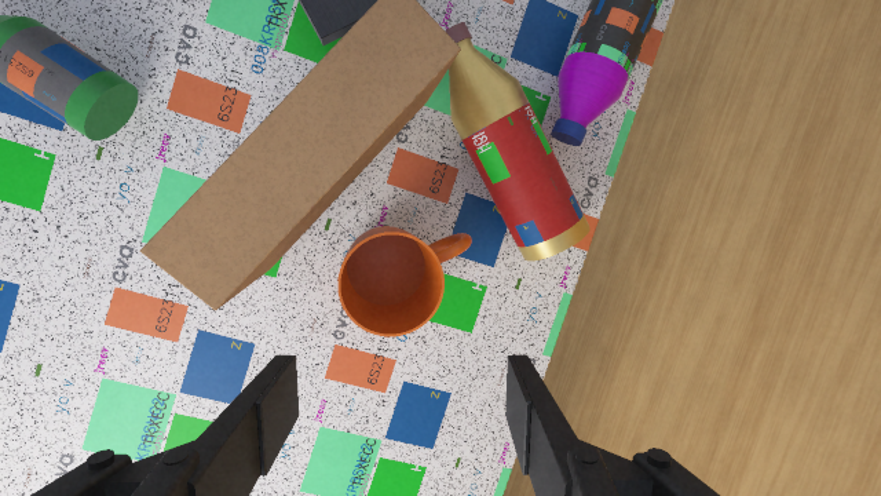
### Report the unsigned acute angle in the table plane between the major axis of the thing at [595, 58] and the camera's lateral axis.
66°

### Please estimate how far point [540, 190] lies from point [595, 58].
125 millimeters

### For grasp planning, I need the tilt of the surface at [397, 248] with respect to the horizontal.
0°

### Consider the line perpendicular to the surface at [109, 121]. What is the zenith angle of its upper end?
90°

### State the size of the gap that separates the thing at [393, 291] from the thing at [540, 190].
40 millimeters

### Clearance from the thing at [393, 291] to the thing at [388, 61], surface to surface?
37 millimeters

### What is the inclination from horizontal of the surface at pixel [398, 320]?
89°

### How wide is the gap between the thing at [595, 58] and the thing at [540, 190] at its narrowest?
12 millimeters

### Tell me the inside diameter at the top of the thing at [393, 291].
77 millimeters

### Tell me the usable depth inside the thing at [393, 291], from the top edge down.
89 millimeters

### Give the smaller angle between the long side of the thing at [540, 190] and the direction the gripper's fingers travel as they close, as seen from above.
60°

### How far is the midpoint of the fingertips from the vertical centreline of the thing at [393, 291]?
9 millimeters

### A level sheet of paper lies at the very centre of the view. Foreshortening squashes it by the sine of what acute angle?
78°

